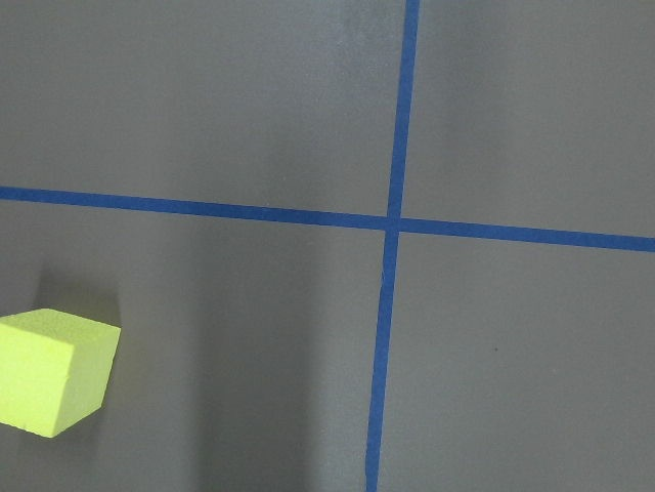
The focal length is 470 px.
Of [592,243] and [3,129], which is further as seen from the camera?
[3,129]

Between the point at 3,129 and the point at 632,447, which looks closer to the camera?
the point at 632,447

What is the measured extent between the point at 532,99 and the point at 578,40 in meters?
0.053

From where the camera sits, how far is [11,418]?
0.295 m

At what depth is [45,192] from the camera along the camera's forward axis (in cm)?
36.1

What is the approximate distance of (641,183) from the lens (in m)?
0.333

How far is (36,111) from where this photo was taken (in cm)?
36.2

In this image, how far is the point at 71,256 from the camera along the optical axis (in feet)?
1.180

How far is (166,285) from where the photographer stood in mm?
355

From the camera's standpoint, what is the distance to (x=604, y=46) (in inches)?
13.16

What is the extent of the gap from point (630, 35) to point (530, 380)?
256 millimetres

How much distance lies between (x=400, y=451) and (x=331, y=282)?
133 mm

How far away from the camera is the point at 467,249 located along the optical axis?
1.118 feet

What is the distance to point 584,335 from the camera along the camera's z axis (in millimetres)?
335

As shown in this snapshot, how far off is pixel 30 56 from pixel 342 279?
0.966 ft

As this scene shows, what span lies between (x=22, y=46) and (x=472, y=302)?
39.3cm

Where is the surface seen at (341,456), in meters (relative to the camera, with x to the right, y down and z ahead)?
(0.010, 0.156, 0.347)

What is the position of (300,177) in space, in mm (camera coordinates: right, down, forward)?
(-20, -49, 349)

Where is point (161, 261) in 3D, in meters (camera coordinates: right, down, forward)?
(-0.125, 0.013, 0.355)

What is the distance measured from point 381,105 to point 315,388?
214mm
